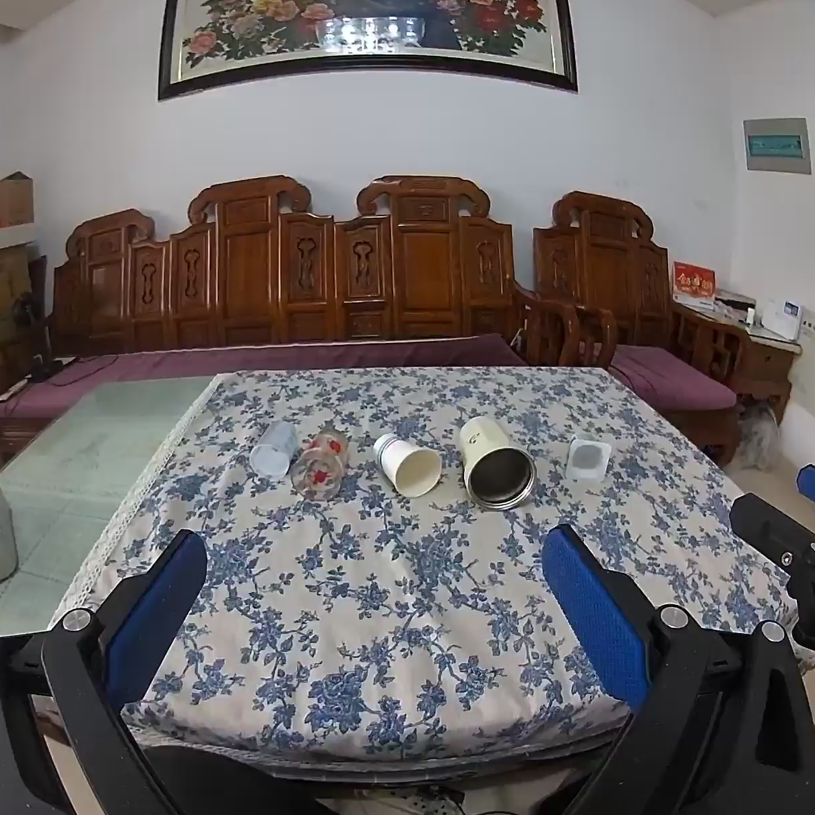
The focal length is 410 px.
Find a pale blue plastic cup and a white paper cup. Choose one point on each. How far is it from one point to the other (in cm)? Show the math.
Pale blue plastic cup: at (276, 450), depth: about 58.0 cm
White paper cup: at (409, 467), depth: about 52.8 cm
Offset in the image plane: about 18.6 cm
Depth offset = 58.0 - 52.8 = 5.2 cm
Straight-line distance = sqrt(offset in the image plane^2 + depth offset^2) = sqrt(18.6^2 + 5.2^2) = 19.3 cm
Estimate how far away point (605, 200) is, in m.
1.41
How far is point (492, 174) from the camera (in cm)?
143.6
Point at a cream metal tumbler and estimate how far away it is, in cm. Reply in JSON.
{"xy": [495, 465], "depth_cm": 51.8}
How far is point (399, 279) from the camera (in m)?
1.53
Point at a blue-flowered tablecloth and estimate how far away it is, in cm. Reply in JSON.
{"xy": [376, 597], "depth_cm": 39.4}
